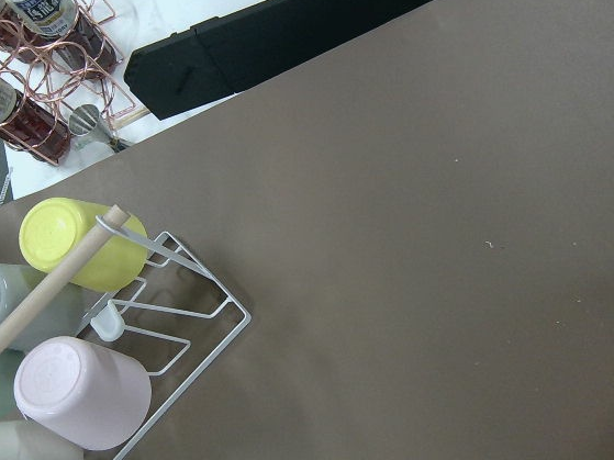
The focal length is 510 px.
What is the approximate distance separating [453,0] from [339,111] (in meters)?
0.168

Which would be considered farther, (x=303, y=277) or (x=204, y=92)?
(x=204, y=92)

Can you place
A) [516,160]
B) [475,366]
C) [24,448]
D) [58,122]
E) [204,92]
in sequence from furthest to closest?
[58,122] → [204,92] → [516,160] → [475,366] → [24,448]

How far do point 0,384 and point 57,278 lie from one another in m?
0.137

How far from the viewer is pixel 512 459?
0.406 meters

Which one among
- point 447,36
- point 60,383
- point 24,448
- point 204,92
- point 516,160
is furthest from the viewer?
point 204,92

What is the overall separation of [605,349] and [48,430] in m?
0.443

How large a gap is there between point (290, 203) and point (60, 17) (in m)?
0.391

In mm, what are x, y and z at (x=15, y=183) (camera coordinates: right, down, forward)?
(-404, -64, 702)

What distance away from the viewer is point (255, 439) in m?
0.454

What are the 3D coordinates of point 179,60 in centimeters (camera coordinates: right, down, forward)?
(-14.3, -18.9, 57.1)

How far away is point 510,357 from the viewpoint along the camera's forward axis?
428mm

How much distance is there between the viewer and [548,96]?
0.487 m

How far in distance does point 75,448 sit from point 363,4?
50.6cm

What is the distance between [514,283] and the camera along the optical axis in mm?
444

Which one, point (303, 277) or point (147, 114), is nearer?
point (303, 277)

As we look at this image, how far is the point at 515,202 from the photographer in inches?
18.29

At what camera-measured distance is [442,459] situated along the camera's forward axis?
0.417 meters

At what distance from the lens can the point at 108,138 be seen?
623mm

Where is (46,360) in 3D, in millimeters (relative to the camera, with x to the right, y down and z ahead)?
(-179, 90, 346)

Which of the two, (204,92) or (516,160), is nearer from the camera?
(516,160)

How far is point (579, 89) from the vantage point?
48.2 centimetres

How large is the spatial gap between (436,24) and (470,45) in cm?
4.4
